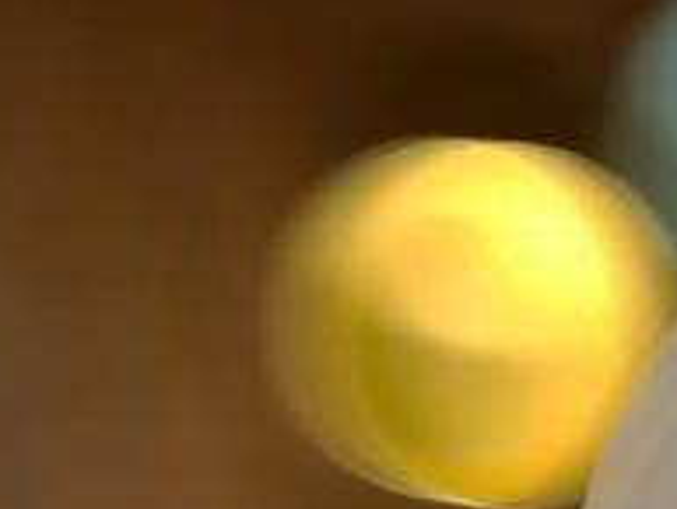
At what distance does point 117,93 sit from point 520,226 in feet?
0.467

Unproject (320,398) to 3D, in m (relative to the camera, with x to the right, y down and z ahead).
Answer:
(-0.005, 0.050, 0.402)

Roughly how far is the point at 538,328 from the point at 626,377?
4.1 cm

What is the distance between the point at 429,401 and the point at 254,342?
63 mm

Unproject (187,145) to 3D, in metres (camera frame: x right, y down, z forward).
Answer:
(-0.048, -0.036, 0.405)

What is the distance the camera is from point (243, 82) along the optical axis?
1.351ft

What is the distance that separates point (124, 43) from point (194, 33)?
0.075ft

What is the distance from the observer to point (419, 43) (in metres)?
0.426

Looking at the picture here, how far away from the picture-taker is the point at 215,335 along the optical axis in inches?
15.70

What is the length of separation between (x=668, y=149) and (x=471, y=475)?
154 millimetres

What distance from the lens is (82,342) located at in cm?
39.1

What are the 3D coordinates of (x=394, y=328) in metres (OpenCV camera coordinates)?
(0.021, 0.026, 0.405)

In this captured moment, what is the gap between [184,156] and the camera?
40.5cm

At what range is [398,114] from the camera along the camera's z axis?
1.381 ft

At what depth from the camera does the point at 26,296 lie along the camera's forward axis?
1.278 feet

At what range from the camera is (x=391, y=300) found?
40.6 cm

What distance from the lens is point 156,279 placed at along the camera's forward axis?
397 mm
